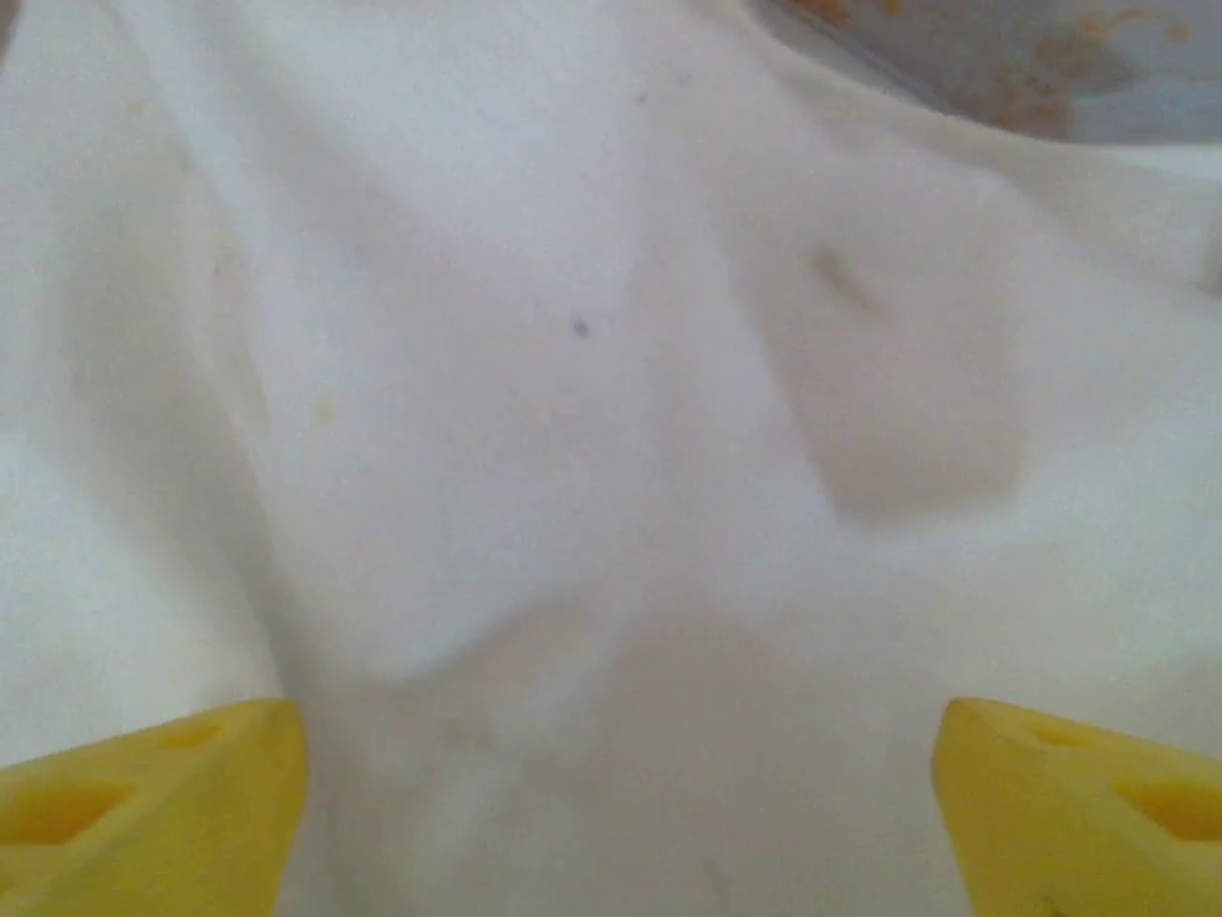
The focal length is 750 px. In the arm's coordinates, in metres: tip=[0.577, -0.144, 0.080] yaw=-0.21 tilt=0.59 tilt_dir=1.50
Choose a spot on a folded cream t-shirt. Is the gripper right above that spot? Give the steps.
Folded cream t-shirt: pixel (573, 383)
Where the gripper would land: (635, 698)
Gap right in the picture ≈ -0.011 m
Gap up in the picture ≈ 0.051 m
Picture right, in the arm's axes = (cos(yaw), sin(yaw)) = (cos(-0.21), sin(-0.21)) = (0.978, -0.208)
Picture up, in the arm's axes = (-sin(yaw), cos(yaw)) = (0.208, 0.978)
Move = gap right × picture right + gap up × picture up = -0.011 × (0.978, -0.208) + 0.051 × (0.208, 0.978) = (0.000, 0.052) m
Goal = tip + move = (0.577, -0.144) + (0.000, 0.052) = (0.577, -0.092) m
Distance to move = √(0.000² + 0.052²) = 0.052 m
Lined up (within 0.02 m)? 0.052 ≥ 0.02, so no
